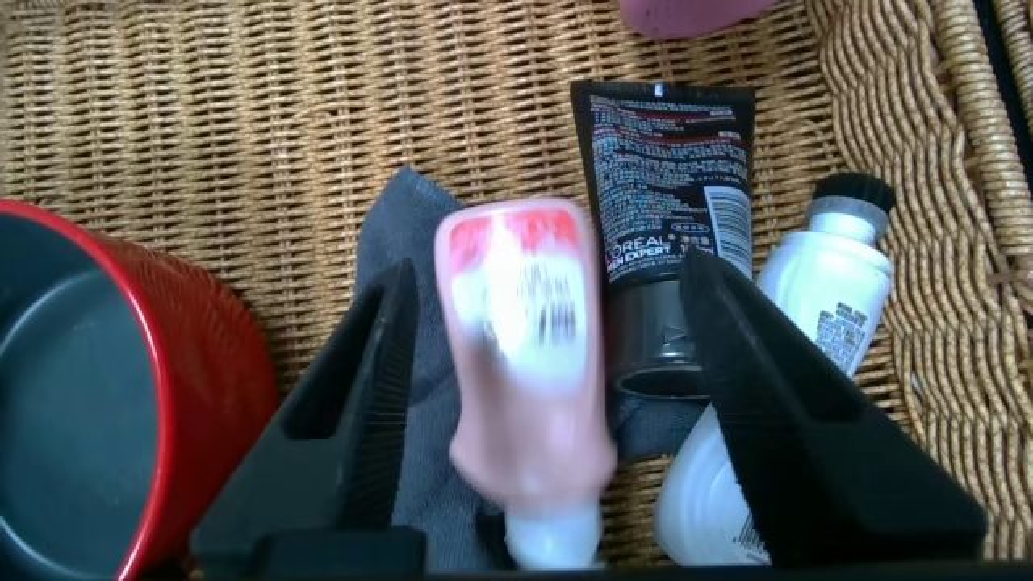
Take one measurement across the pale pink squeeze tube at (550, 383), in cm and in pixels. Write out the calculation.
Real span ≈ 4.1 cm
Opposite edges: (461, 392), (602, 379)
Apparent span = √((602 − 461)² + (392 − 379)²) = 142 px
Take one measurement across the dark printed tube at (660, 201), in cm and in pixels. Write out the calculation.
Real span ≈ 10.9 cm
Opposite edges: (657, 394), (663, 84)
Apparent span = √((663 − 657)² + (394 − 84)²) = 310 px
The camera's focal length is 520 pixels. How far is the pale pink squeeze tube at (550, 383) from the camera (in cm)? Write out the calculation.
Depth = focal length × real span / apparent span = 520 × 4.1 / 142 = 15.0 cm
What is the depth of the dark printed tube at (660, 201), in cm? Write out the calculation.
Depth = focal length × real span / apparent span = 520 × 10.9 / 310 = 18.3 cm
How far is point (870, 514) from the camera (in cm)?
6.4
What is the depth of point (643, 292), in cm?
15.9
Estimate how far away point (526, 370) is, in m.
0.146
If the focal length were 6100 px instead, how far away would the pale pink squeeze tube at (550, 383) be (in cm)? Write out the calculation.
Depth = focal length × real span / apparent span = 6100 × 4.1 / 142 = 176.1 cm
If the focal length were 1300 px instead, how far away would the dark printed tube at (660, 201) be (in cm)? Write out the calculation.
Depth = focal length × real span / apparent span = 1300 × 10.9 / 310 = 45.7 cm
